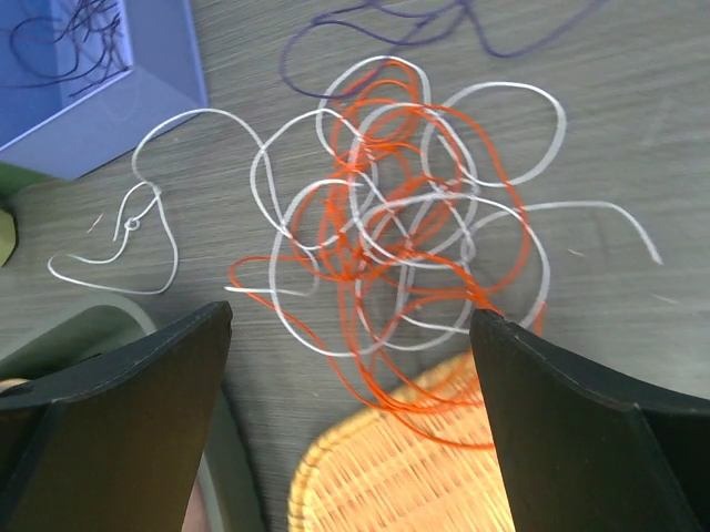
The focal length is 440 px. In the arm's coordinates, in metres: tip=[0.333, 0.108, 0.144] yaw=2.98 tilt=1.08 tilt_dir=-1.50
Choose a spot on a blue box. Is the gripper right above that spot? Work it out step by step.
Blue box: pixel (60, 133)
Where the gripper would land: (434, 325)
Gap right in the picture ≈ -0.274 m
Gap up in the picture ≈ 0.148 m
Picture right, in the arm's axes = (cos(yaw), sin(yaw)) = (cos(2.98), sin(2.98)) = (-0.987, 0.161)
Picture up, in the arm's axes = (-sin(yaw), cos(yaw)) = (-0.161, -0.987)
Move = gap right × picture right + gap up × picture up = -0.274 × (-0.987, 0.161) + 0.148 × (-0.161, -0.987) = (0.247, -0.190) m
New position = tip + move = (0.333, 0.108) + (0.247, -0.190) = (0.580, -0.082) m
Distance to move = √(0.247² + (-0.190)²) = 0.312 m
Lined up (within 0.02 m)? 0.312 ≥ 0.02, so no
